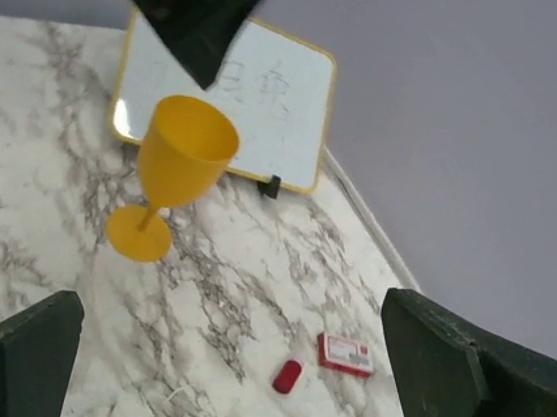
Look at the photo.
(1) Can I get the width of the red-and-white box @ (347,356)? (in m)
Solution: 0.039 metres
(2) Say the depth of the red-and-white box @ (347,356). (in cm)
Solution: 59.8 centimetres
